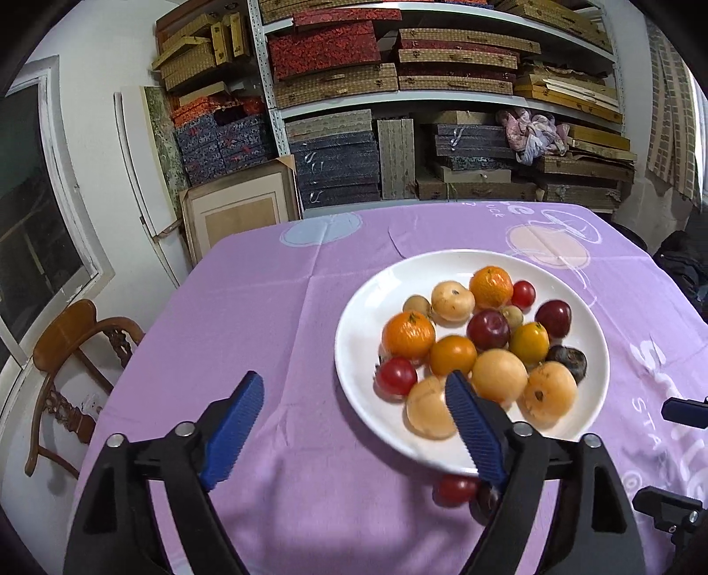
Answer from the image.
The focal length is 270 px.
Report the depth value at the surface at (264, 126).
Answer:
Looks like 106.4 cm.
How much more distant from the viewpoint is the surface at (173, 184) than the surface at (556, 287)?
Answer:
Approximately 89.1 cm.
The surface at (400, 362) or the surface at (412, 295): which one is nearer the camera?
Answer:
Going with the surface at (400, 362).
